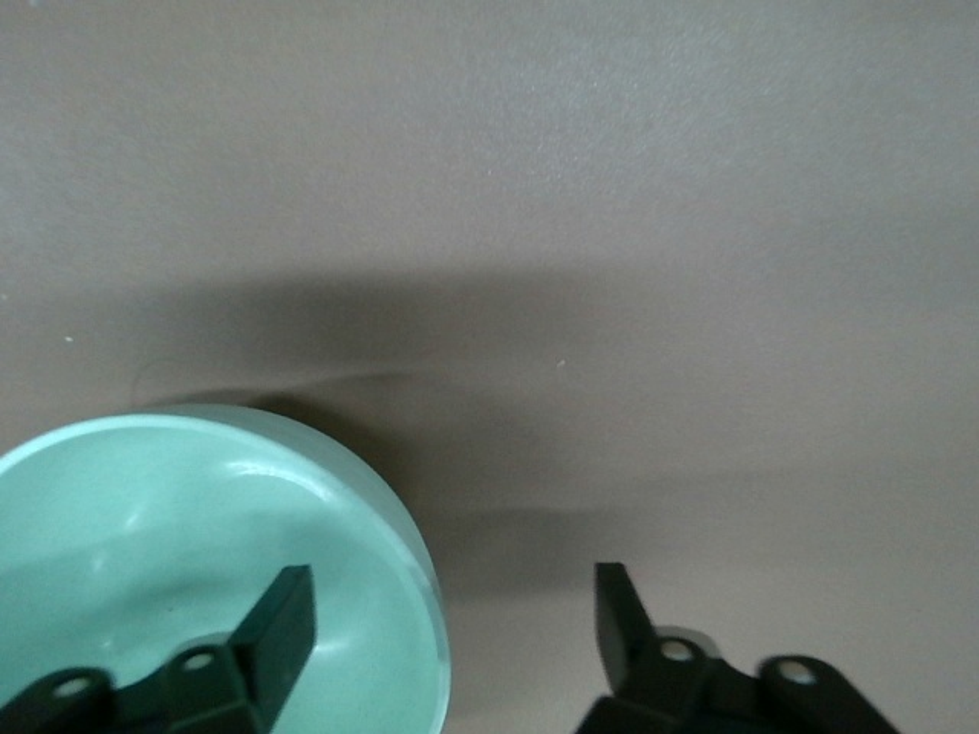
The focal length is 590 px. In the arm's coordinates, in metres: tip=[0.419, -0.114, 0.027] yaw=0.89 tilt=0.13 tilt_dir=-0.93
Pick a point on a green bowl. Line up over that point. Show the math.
Green bowl: pixel (150, 526)
Going straight down, the gripper lands at: (454, 584)
Error right in the picture ≈ -0.099 m
Error up in the picture ≈ 0.006 m
Picture right, in the arm's axes = (cos(yaw), sin(yaw)) = (cos(0.89), sin(0.89)) = (0.629, 0.777)
Picture up, in the arm's axes = (-sin(yaw), cos(yaw)) = (-0.777, 0.629)
Move = error right × picture right + error up × picture up = -0.099 × (0.629, 0.777) + 0.006 × (-0.777, 0.629) = (-0.067, -0.073) m
Target = tip + move = (0.419, -0.114) + (-0.067, -0.073) = (0.352, -0.187) m
Distance to move = √((-0.067)² + (-0.073)²) = 0.099 m
Already lined up (within 0.02 m)? 0.099 ≥ 0.02, so no
